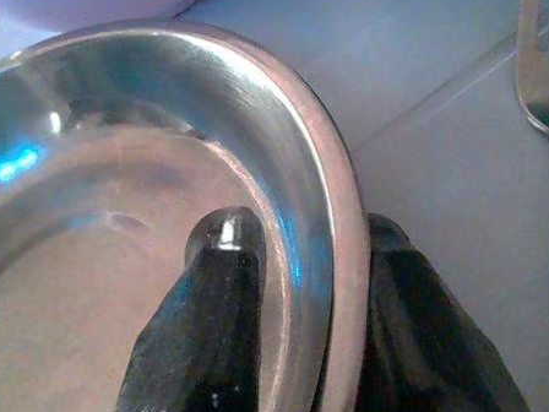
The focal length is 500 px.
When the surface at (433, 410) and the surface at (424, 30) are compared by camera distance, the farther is the surface at (424, 30).
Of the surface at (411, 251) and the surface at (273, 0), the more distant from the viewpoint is the surface at (273, 0).
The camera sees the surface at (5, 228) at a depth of 0.159 m.
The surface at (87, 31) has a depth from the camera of 0.147 m.
